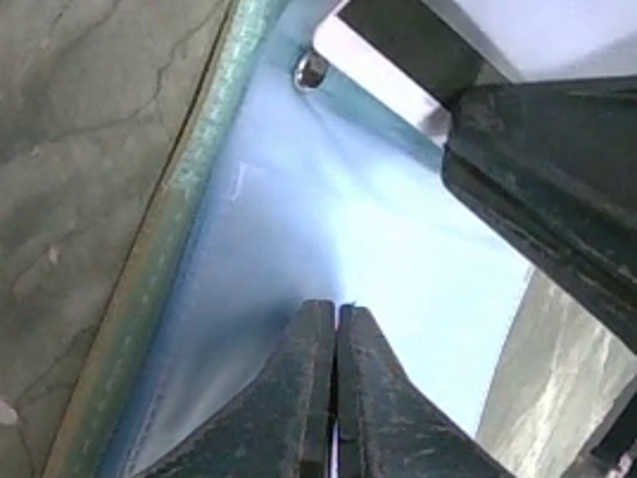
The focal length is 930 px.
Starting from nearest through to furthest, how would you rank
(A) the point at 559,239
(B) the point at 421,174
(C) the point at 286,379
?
(C) the point at 286,379
(A) the point at 559,239
(B) the point at 421,174

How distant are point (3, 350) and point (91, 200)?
0.021 metres

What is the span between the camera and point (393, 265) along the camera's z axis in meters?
0.166

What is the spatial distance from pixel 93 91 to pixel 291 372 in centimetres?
4.2

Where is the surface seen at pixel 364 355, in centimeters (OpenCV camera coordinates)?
(0.6, 1.5, 11.8)

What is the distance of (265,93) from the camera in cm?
13.1

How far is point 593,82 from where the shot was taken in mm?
145

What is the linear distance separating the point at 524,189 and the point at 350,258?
34 mm

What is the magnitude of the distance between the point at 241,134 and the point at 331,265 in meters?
0.033

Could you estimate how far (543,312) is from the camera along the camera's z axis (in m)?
0.236

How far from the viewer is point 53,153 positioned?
4.38 inches

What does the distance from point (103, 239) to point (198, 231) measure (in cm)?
1.5

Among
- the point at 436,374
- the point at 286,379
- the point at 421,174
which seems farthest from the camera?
the point at 436,374

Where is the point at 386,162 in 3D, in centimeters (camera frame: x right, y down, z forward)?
(1.1, -1.3, 15.6)

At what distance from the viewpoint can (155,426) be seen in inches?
5.41

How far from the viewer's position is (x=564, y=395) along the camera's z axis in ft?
0.875

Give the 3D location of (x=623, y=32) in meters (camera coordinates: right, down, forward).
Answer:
(0.053, -0.036, 0.157)

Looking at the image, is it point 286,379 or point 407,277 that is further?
point 407,277

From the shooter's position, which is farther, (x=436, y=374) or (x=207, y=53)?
(x=436, y=374)

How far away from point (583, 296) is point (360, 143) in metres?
0.042

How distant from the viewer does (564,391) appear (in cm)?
26.5

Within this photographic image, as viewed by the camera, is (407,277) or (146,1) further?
(407,277)

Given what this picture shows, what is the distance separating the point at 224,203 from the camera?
132 mm
